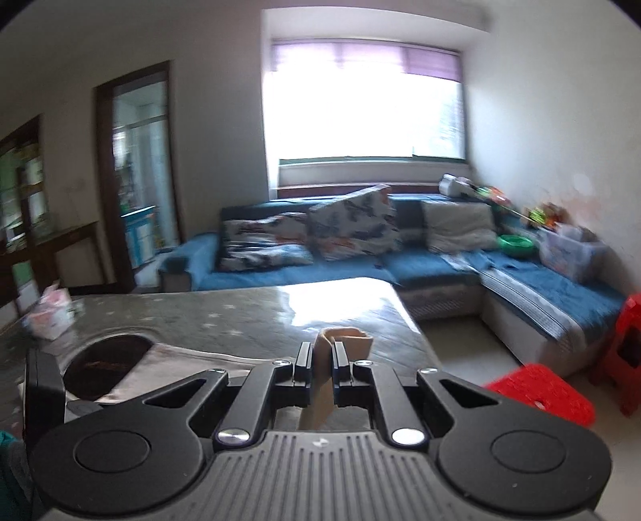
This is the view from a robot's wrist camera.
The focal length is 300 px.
Give me the range from the camera to pixel [343, 275]. [m]
=> 1.66
Checking: how far is pixel [431, 136] from my camera right now (m)?
=> 2.67
Which is more close to camera, pixel [418, 293] or pixel [380, 235]?
=> pixel [418, 293]
Judging from the image, how far is pixel [431, 136] from pixel [418, 293] (m)?
=> 1.96
